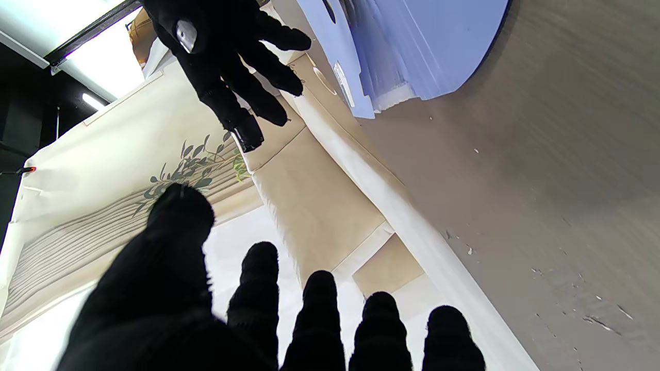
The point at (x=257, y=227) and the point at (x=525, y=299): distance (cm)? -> Approximately 51.6 cm.
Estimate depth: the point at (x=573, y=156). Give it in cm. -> Approximately 15.3 cm.
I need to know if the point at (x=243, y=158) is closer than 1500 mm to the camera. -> Yes.
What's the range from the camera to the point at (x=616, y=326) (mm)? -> Approximately 191 mm.
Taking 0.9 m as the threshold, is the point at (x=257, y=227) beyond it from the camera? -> No.
